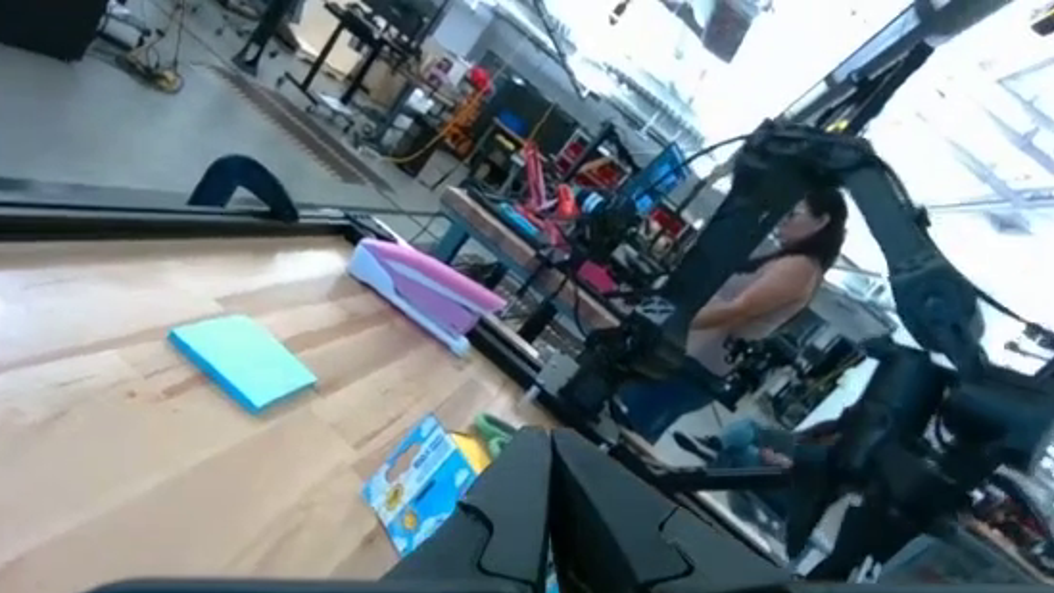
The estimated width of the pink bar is 0.075m.
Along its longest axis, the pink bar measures 0.160m.
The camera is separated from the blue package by 0.387m.
